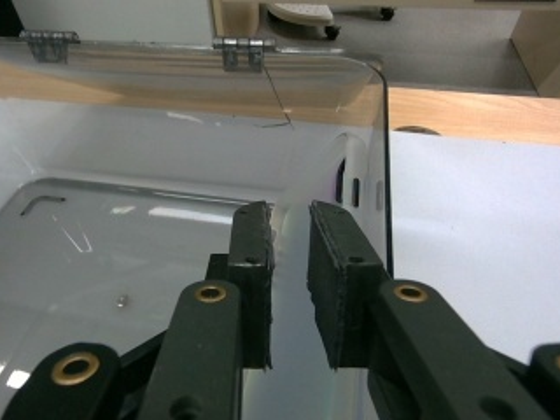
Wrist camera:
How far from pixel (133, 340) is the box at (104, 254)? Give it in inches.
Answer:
That's roughly 2.4 inches.
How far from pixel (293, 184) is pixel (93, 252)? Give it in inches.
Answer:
That's roughly 5.1 inches.
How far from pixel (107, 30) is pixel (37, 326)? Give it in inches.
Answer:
That's roughly 55.4 inches.
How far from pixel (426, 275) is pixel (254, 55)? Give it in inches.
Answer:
That's roughly 5.6 inches.
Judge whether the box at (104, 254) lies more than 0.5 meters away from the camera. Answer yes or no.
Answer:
No
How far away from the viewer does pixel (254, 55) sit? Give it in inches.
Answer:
Estimated at 6.8 inches.
